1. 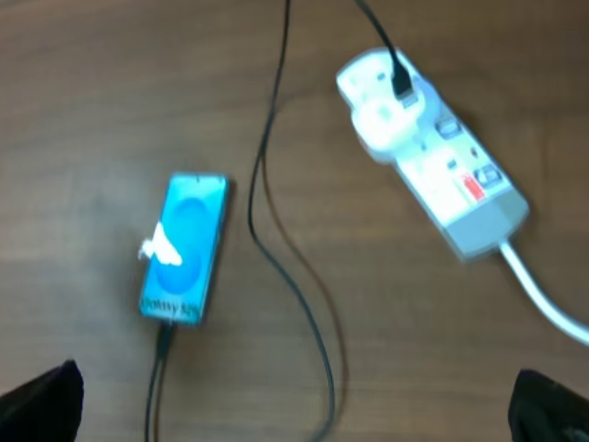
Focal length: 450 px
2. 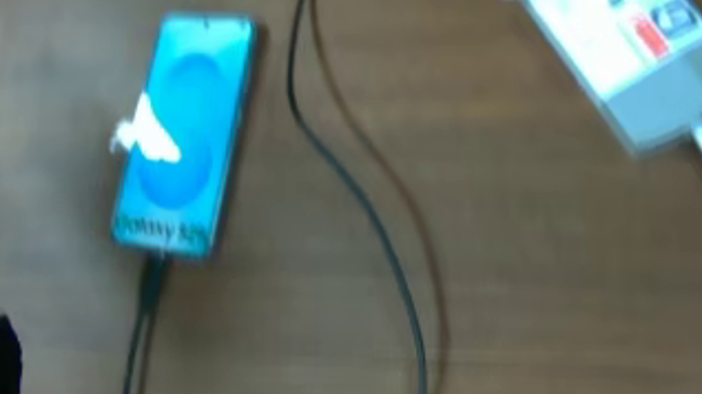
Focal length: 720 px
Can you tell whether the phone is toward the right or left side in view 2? left
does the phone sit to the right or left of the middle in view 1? left
